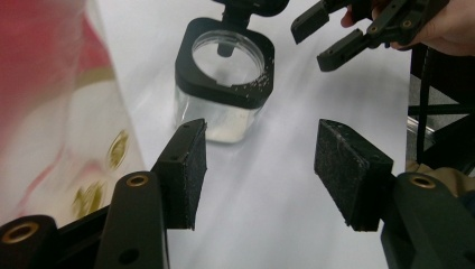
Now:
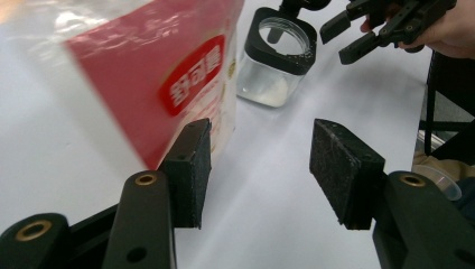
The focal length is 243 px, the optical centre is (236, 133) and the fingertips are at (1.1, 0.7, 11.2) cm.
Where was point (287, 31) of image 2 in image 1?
[237, 46]
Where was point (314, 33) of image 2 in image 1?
[270, 47]
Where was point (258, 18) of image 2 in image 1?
[192, 34]
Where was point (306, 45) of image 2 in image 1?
[261, 64]
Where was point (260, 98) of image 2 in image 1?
[212, 134]
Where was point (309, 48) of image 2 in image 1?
[264, 71]
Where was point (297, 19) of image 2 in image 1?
[248, 30]
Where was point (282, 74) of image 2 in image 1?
[231, 110]
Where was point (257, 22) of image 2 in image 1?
[190, 41]
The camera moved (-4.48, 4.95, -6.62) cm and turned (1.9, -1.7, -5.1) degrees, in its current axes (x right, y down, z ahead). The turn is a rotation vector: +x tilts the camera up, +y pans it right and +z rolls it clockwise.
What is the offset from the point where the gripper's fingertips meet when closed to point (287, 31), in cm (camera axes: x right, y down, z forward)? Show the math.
Match in image 1: (237, 46)
Lens distortion: small
With the camera's turn undone = (237, 46) rotated by (-1.9, 1.7, 5.1) degrees = (251, 56)
Shift in x = 251 − 287 = -36 px
Pixels from centre = 251 − 236 = 15 px
Depth = (focal length × move right − pixels from centre × move ahead) / shift = (243 × (-4.48) − 15 × (-6.62)) / (-36) = (-1088.64 − (-99.3)) / (-36) = -989.34 / (-36) = 27.5 cm
Right of the camera = (x − centre x) × depth / focal length = (287 − 236) × 27.5 / 243 = 5.8 cm
Down from the camera = (y − centre y) × depth / focal length = (31 − 133) × 27.5 / 243 = -11.5 cm
From the fingertips = (right, down, depth) − fingertips = (5.8, -11.5, 27.5) − (1.1, 0.7, 11.2) = (4.7, -12.2, 16.3) cm
Is that point where the fingertips would close? no
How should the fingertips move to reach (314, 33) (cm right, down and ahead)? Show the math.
Match in image 1: (270, 47)
Lens distortion: small
With the camera's turn undone = (270, 47) rotated by (-1.9, 1.7, 5.1) degrees = (284, 59)
Shift in x = 284 − 314 = -30 px
Pixels from centre = 284 − 236 = 48 px
Depth = (focal length × move right − pixels from centre × move ahead) / shift = (243 × (-4.48) − 48 × (-6.62)) / (-30) = (-1088.64 − (-317.76)) / (-30) = -770.88 / (-30) = 25.7 cm
Right of the camera = (x − centre x) × depth / focal length = (314 − 236) × 25.7 / 243 = 8.2 cm
Down from the camera = (y − centre y) × depth / focal length = (33 − 133) × 25.7 / 243 = -10.6 cm
From the fingertips = (right, down, depth) − fingertips = (8.2, -10.6, 25.7) − (1.1, 0.7, 11.2) = (7.1, -11.3, 14.5) cm
Is that point where the fingertips would close? no
